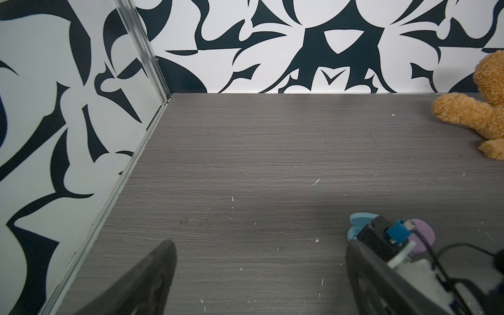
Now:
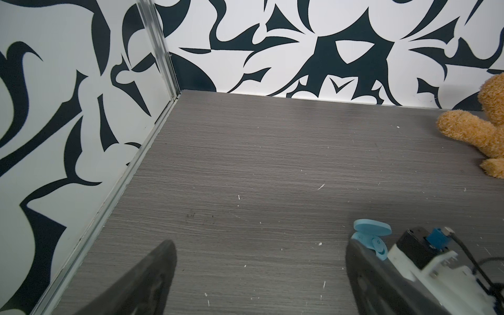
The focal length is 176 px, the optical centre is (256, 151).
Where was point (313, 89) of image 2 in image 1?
[305, 82]
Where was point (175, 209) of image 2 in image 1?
[168, 216]
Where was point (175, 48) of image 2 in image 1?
[161, 51]
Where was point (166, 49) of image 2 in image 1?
[152, 53]
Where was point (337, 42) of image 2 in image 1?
[326, 33]
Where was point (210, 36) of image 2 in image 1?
[195, 36]
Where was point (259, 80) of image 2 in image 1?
[249, 78]
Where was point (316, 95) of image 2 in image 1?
[309, 89]
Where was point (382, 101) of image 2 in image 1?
[376, 89]
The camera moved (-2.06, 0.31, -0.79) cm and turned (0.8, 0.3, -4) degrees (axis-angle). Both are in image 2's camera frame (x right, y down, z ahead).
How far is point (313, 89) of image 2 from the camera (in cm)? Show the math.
Match in image 1: (305, 82)
Lens distortion: small
With the camera's turn undone = (305, 82) rotated by (-0.8, -0.3, 4) degrees = (308, 88)
Disparity in x = 308 - 313 = -5 px, too small to triangulate
Depth ≈ 63.4 cm
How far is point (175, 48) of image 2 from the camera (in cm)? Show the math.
Match in image 1: (161, 51)
Lens distortion: small, but non-square pixels can throw off triangulation
Depth ≈ 56.1 cm
